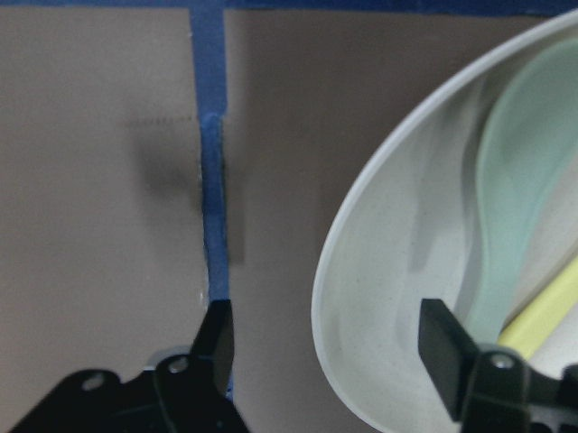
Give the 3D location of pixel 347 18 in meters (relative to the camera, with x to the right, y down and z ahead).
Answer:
(0.016, -0.061, 0.131)

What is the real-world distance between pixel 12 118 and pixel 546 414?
0.170m

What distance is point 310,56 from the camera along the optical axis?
135mm

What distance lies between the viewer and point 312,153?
152 millimetres

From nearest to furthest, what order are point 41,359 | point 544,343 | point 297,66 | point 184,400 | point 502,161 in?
point 184,400 → point 297,66 → point 502,161 → point 41,359 → point 544,343

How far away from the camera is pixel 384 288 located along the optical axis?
187 millimetres

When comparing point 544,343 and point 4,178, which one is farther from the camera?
point 544,343

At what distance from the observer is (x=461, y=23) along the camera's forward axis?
0.136 m

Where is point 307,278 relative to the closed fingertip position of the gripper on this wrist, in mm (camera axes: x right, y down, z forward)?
(-7, -12, 19)

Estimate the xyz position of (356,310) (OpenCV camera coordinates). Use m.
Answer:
(0.027, 0.043, 0.191)

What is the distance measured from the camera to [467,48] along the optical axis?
0.140 m

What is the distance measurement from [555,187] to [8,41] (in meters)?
0.198

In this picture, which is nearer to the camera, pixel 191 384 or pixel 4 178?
pixel 191 384

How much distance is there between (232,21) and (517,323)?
0.173m

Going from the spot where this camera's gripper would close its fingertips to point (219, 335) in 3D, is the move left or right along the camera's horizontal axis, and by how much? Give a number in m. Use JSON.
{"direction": "left", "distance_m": 0.033}

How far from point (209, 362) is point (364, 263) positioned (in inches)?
3.55

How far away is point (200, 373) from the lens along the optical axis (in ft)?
0.332

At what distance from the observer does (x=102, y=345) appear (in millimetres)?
182

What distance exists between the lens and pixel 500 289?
187 mm

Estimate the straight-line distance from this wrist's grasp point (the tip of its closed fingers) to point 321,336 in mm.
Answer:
34

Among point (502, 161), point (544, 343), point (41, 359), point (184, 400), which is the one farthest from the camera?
point (544, 343)

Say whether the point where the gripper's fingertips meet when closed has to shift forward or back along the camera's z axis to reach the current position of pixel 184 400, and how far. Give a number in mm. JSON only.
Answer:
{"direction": "back", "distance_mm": 62}

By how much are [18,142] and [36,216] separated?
28mm

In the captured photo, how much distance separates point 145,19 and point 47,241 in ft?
0.288

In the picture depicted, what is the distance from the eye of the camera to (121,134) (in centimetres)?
14.0

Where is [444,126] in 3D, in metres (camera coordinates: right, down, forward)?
(0.053, -0.032, 0.152)

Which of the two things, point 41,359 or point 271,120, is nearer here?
point 271,120
